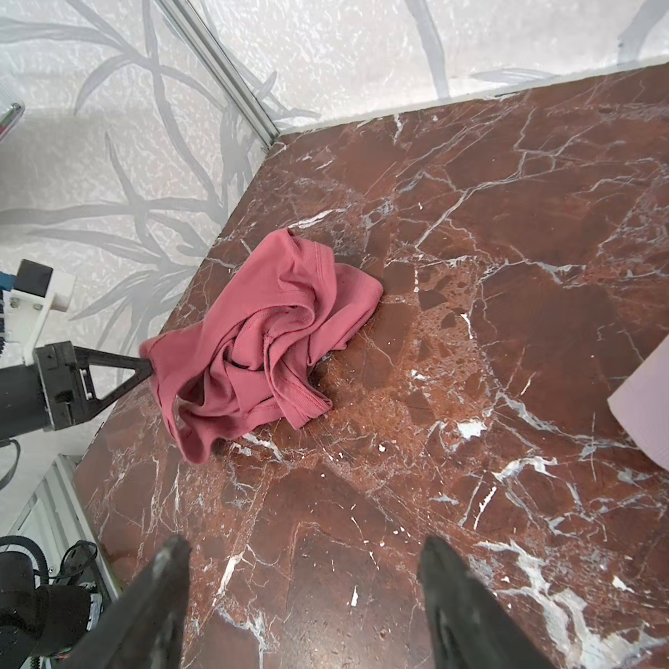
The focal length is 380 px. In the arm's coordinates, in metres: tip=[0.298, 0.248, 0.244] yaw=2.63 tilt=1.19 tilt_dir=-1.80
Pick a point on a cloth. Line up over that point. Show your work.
Cloth: pixel (296, 303)
Going straight down, the gripper lands at: (495, 598)
Gap right in the picture ≈ -0.117 m
Gap up in the picture ≈ 0.257 m
Picture right, in the arm's axes = (cos(yaw), sin(yaw)) = (cos(2.63), sin(2.63)) = (-0.872, 0.490)
Picture up, in the arm's axes = (-sin(yaw), cos(yaw)) = (-0.490, -0.872)
Move = gap right × picture right + gap up × picture up = -0.117 × (-0.872, 0.490) + 0.257 × (-0.490, -0.872) = (-0.024, -0.281) m
New position = tip + move = (0.298, 0.248) + (-0.024, -0.281) = (0.274, -0.033) m
Length of the move = √((-0.024)² + (-0.281)²) = 0.282 m
Lined up before moving (within 0.02 m)? 0.282 ≥ 0.02, so no
